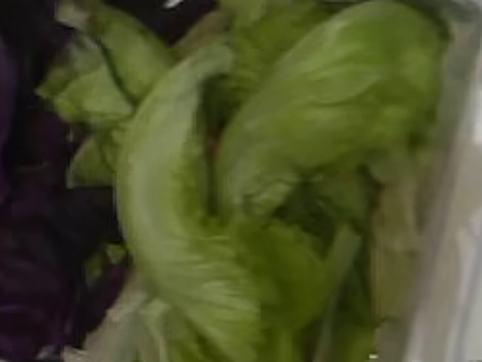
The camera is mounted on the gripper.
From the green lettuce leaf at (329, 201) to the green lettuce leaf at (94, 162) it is six centimetres.
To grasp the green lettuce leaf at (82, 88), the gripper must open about two centimetres.
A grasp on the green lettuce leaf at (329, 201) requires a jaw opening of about two centimetres.
